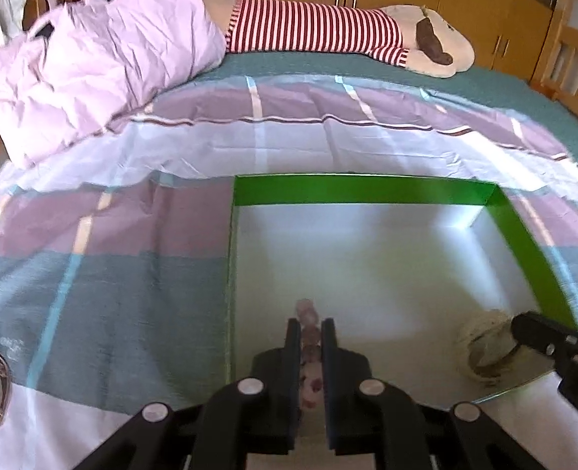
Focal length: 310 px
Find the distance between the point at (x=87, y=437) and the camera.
16.4 cm

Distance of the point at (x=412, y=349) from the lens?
23.1 cm

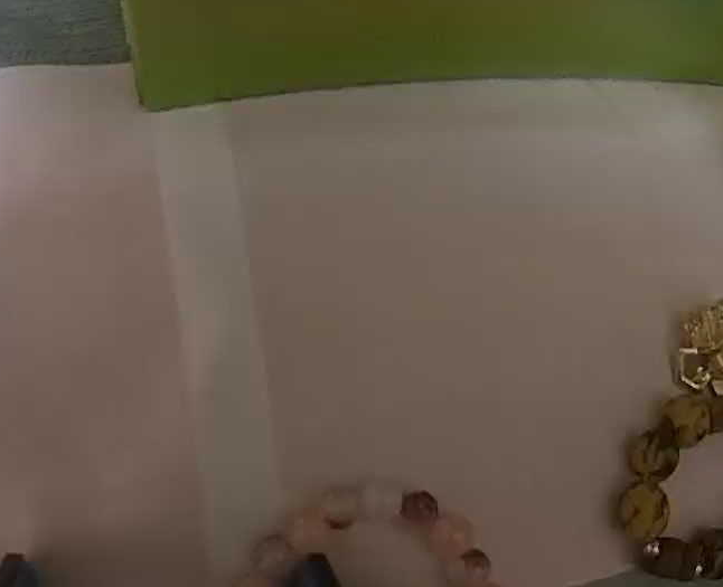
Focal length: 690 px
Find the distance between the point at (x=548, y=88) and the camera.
16.8 cm

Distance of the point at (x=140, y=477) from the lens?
11.6 cm

